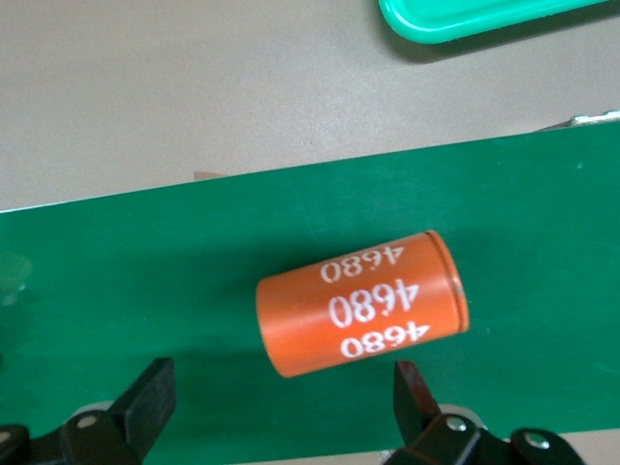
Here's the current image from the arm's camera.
Question: Estimate depth: point [508, 390]. In inches, please. Roughly is fine.
Answer: 7 inches.

Question: Who's closer to the camera, point [325, 337] or point [419, 91]?
Answer: Point [325, 337].

Question: Point [116, 83] further away than point [389, 408]?
Answer: Yes.

Question: What distance separates point [547, 346] from the camera? In inches, please. Roughly is fine.
Answer: 7 inches.

Question: Depth to point [176, 270], please. In inches, please. Roughly is fine.
Answer: 7 inches.

Question: Please estimate how far point [547, 346] lies from point [389, 408]. In inches, please. Roughly is fine.
Answer: 3 inches.

